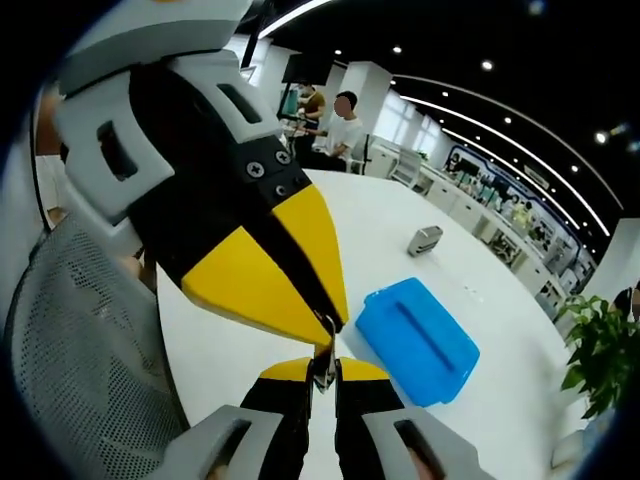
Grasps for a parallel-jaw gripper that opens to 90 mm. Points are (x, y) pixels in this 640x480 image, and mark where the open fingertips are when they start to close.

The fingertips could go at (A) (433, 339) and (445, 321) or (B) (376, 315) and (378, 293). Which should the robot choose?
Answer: A

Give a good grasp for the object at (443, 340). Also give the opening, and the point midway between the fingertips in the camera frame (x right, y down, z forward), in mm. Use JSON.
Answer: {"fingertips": [[371, 290], [392, 313]], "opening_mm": 46, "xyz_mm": [85, 69, 290]}

